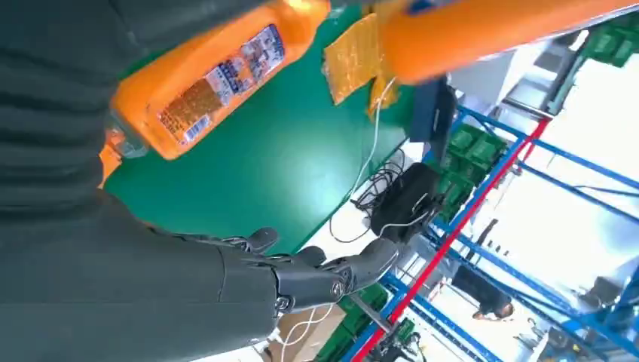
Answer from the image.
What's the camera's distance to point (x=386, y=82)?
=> 719 millimeters
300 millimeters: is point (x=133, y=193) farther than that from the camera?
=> Yes
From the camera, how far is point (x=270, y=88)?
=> 517 millimeters
